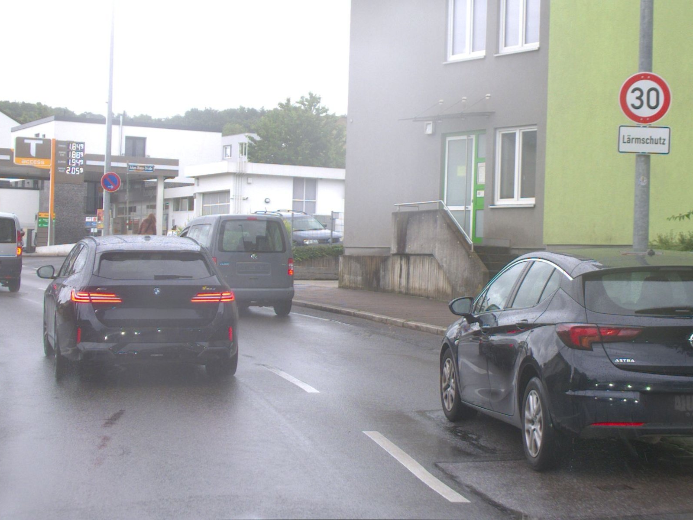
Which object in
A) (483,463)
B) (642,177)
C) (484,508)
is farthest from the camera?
(642,177)

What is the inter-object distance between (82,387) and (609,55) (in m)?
14.0

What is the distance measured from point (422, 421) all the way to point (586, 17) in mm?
14991

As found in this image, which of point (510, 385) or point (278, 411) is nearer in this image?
point (510, 385)

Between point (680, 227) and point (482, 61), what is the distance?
9468 mm

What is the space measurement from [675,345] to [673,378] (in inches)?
8.0

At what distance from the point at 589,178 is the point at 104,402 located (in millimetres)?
13910

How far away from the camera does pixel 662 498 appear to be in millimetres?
8832

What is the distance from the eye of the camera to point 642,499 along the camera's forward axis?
28.6 ft

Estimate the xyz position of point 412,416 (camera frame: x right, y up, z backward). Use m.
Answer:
(0.57, -1.33, -12.77)

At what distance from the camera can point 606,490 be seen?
29.1 ft

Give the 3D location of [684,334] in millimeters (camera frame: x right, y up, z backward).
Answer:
(2013, -440, -8845)

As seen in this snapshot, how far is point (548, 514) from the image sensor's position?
8.38 metres

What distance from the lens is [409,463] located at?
402 inches

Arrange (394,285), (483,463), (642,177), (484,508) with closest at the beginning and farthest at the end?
(484,508) < (483,463) < (642,177) < (394,285)

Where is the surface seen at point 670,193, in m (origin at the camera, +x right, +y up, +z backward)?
(5.28, 1.08, -24.26)

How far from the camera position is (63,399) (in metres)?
14.1

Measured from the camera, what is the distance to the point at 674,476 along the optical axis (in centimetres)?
887

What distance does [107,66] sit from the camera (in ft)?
146

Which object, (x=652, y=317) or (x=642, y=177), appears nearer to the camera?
(x=652, y=317)

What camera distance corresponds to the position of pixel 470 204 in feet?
108

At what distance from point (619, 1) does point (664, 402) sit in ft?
57.8
